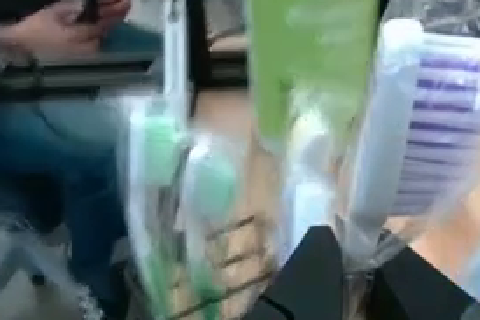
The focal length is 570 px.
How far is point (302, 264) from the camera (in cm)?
8.6
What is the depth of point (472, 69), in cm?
8.6
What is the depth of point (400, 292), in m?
0.076
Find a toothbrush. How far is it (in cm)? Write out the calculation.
Location: (426, 123)
Opposite edges: (362, 134), (476, 162)
Span in pixels = sqrt((476 - 362)**2 + (162 - 134)**2) = 117 px
Actual span ~ 1.9 cm
Depth = focal length * actual span / span in pixels = 570 * 1.9 / 117 = 9.3 cm
